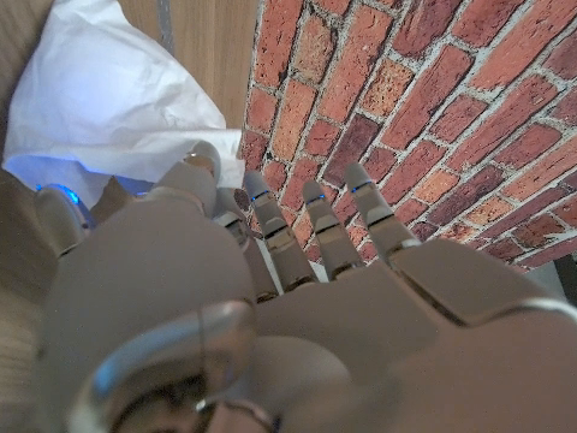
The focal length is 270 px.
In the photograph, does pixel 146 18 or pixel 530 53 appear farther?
pixel 530 53

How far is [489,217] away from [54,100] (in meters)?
0.766

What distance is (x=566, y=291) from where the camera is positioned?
126.4cm

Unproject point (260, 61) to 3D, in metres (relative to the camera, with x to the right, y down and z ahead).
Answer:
(-0.053, -0.258, 0.491)

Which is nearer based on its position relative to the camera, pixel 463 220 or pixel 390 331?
pixel 390 331

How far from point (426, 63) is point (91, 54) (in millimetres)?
465

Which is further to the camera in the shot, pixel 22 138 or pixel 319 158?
pixel 319 158

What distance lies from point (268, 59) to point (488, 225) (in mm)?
602

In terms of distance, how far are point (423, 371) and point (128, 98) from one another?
0.150 metres

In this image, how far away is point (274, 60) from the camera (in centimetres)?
48.4

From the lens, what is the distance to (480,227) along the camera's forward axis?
667mm

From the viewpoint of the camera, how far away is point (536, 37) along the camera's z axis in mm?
388

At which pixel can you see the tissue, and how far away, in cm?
(113, 102), 12.3 cm

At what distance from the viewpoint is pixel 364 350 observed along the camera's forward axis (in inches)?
2.16

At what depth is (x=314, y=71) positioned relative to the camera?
0.483 m

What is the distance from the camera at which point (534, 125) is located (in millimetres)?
471

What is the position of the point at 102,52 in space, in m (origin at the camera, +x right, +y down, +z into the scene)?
(-0.087, -0.070, 0.122)

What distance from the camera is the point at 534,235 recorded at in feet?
2.112
